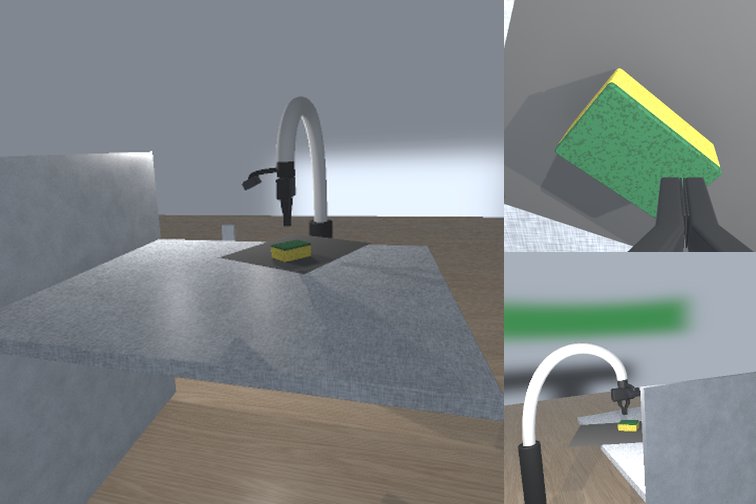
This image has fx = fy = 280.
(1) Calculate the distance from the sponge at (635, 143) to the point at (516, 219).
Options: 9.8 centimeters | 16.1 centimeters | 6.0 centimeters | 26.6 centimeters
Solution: 16.1 centimeters
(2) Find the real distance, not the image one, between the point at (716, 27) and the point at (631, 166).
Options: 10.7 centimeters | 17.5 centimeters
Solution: 10.7 centimeters
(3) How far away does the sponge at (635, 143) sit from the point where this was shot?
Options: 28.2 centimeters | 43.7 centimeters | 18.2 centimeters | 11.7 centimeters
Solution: 18.2 centimeters
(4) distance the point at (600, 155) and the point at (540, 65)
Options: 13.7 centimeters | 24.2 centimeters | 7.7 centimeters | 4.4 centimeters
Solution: 7.7 centimeters
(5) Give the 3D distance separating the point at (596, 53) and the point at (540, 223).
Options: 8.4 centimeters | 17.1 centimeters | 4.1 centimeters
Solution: 17.1 centimeters
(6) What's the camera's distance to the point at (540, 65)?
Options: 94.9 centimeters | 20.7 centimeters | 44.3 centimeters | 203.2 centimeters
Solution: 20.7 centimeters
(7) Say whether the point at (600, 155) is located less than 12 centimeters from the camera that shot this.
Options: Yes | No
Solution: No
